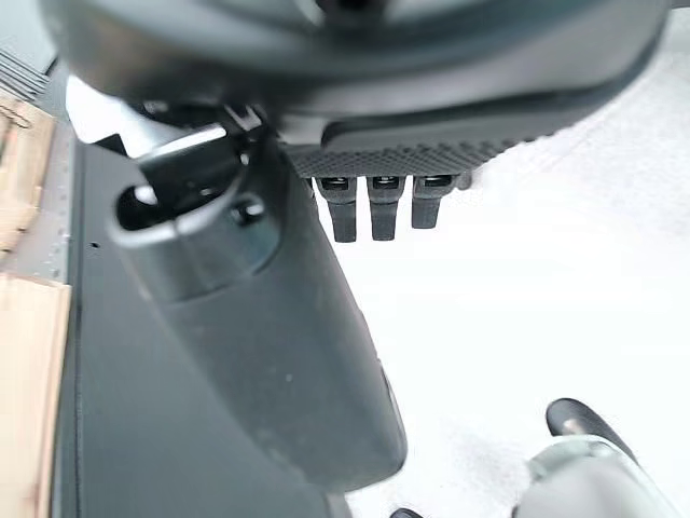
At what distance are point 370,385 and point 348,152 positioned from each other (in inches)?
2.05

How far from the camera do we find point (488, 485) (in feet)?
1.532

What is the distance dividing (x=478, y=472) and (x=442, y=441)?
6.1cm

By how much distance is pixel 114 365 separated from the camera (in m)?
0.429

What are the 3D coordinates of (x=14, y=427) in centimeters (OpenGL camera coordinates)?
(-33.1, -16.1, -31.8)

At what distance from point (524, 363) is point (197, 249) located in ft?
1.771

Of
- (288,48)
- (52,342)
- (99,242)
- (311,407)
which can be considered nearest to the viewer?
(288,48)

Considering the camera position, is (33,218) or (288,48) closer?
(288,48)

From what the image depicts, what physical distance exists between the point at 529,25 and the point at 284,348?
0.200 feet

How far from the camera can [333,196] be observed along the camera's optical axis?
5.25 inches

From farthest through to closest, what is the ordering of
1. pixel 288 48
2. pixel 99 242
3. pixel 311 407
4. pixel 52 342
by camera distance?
pixel 99 242, pixel 52 342, pixel 311 407, pixel 288 48

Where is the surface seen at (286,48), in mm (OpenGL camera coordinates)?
(-8, 29, -42)

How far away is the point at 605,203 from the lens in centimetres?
47.1

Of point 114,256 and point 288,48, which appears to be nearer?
point 288,48

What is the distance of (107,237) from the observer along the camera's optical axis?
1.847ft

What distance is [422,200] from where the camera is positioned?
0.498 feet

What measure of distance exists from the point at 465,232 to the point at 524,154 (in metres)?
0.161

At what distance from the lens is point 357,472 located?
80 millimetres

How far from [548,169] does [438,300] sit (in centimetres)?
27.5

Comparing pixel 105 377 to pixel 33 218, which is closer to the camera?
pixel 105 377

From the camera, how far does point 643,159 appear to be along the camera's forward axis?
46.0 cm

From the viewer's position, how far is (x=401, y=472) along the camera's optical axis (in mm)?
532

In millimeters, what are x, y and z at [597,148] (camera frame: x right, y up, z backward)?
(387, 183, -495)
